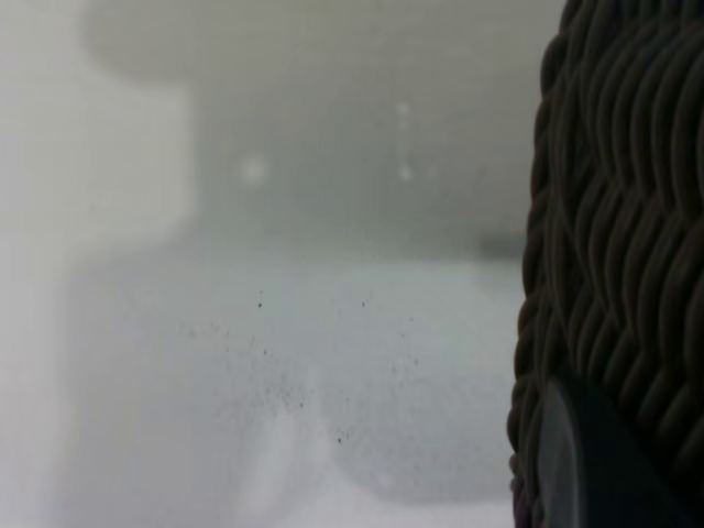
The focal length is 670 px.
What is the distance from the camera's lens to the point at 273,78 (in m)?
0.227

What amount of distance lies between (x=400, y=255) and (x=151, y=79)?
0.343 feet

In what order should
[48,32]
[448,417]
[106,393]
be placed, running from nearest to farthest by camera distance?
1. [48,32]
2. [106,393]
3. [448,417]

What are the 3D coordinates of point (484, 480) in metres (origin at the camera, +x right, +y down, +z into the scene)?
(0.051, 0.086, 0.279)

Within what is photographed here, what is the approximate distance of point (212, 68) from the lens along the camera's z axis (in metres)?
0.223

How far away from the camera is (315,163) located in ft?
0.774

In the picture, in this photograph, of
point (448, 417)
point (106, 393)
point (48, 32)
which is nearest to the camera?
point (48, 32)

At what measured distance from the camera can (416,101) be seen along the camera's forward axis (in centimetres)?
23.8

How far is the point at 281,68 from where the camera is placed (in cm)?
22.7

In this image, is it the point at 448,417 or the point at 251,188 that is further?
the point at 448,417

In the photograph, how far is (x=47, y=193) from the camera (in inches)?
8.73

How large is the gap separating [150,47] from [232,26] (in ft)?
0.089

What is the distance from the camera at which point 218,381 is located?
0.247 m

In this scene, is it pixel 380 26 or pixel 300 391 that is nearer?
pixel 380 26

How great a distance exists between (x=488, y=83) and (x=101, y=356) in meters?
0.167

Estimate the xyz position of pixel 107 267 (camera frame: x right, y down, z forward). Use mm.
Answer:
(-86, -1, 230)

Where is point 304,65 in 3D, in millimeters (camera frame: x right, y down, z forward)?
(-19, -70, 228)

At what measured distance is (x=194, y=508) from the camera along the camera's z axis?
0.257 m

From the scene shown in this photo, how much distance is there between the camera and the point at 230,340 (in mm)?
244

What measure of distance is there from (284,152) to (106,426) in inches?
4.60

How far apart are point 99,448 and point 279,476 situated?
2.63 inches

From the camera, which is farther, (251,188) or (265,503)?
(265,503)

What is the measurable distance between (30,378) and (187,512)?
7.6 centimetres
